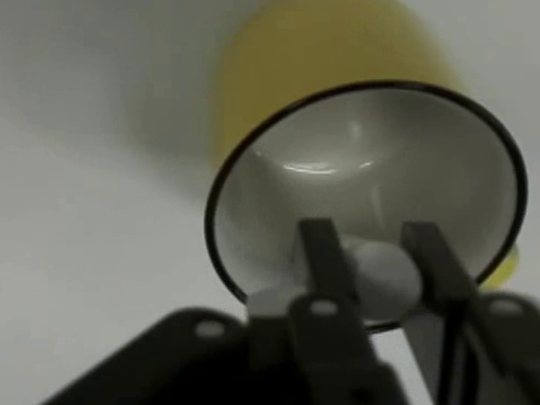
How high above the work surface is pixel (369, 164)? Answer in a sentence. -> Measured up from the work surface, pixel (369, 164) is at 1.4 inches.
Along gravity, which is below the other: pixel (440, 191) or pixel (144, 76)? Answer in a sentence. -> Of pixel (440, 191) and pixel (144, 76), pixel (144, 76) is lower.
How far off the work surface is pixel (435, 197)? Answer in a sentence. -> Measured up from the work surface, pixel (435, 197) is at 2.5 inches.
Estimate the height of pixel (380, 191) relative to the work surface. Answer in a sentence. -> Relative to the work surface, the height of pixel (380, 191) is 1.9 inches.
